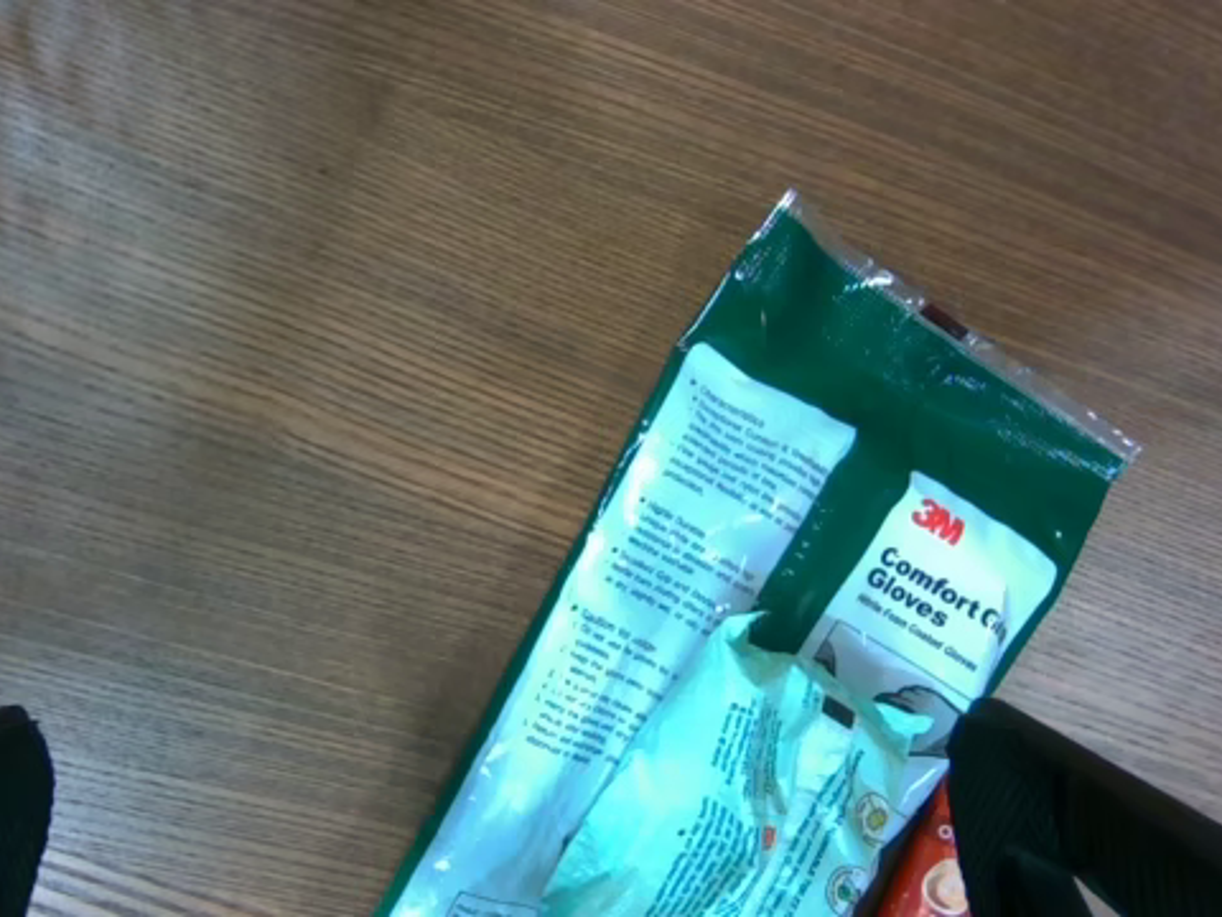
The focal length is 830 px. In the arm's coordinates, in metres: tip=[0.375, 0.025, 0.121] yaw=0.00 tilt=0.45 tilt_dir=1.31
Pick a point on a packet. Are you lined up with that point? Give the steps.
Packet: at (836, 411)
Spot straight below the gripper: (455, 569)
Error right in the picture ≈ 0.104 m
Error up in the picture ≈ 0.045 m
Picture right, in the arm's axes = (cos(yaw), sin(yaw)) = (cos(0.00), sin(0.00)) = (1.000, 0.000)
Picture up, in the arm's axes = (-sin(yaw), cos(yaw)) = (0.000, 1.000)
Move = error right · picture right + error up · picture up = 0.104 · (1.000, 0.000) + 0.045 · (0.000, 1.000) = (0.104, 0.045) m
Goal = tip + move = (0.375, 0.025) + (0.104, 0.045) = (0.479, 0.070) m
Distance to move = √(0.104² + 0.045²) = 0.113 m
Lined up (within 0.02 m)? 0.113 ≥ 0.02, so no
